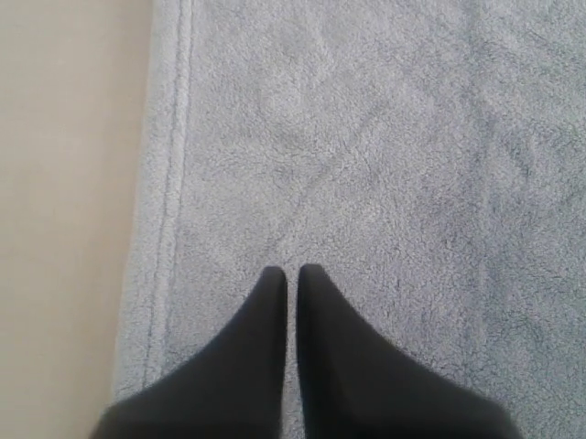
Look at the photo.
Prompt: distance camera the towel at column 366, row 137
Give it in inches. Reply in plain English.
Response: The z-distance from the camera to the towel at column 366, row 137 is 8.9 inches.

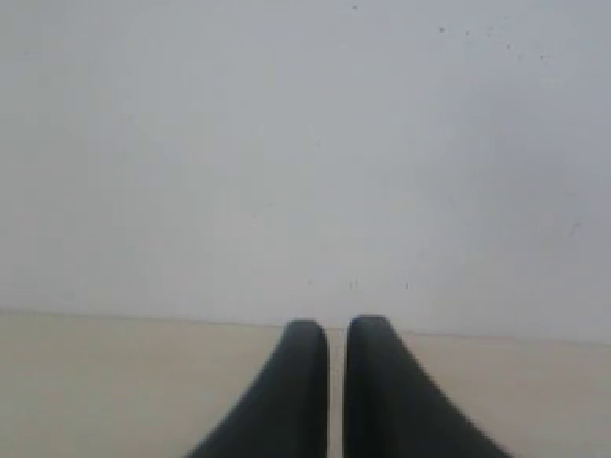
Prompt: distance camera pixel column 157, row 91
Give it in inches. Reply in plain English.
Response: The z-distance from the camera to pixel column 157, row 91 is 24.5 inches.

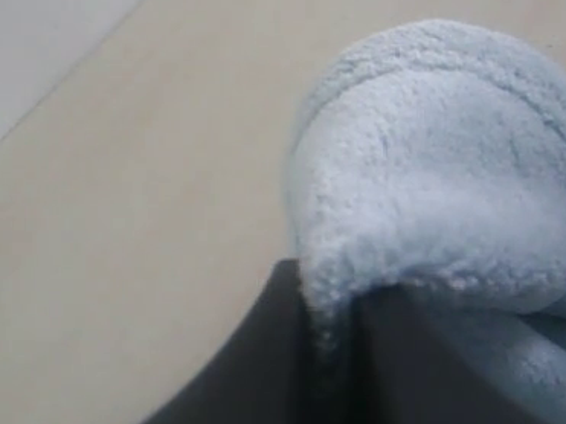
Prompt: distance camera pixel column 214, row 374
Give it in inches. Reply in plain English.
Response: The z-distance from the camera to pixel column 214, row 374 is 3.3 inches.

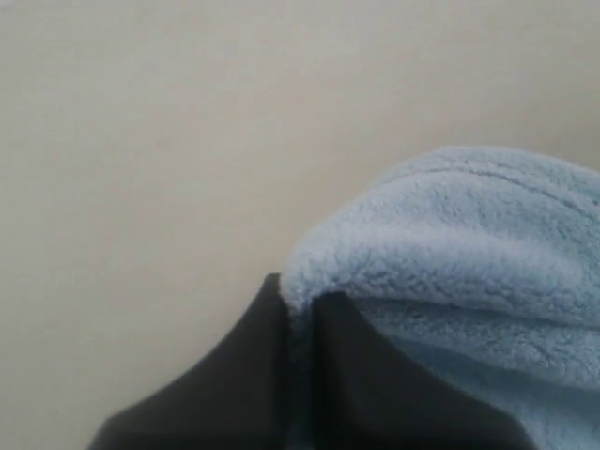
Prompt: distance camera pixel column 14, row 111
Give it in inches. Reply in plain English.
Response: The z-distance from the camera to pixel column 14, row 111 is 15.3 inches.

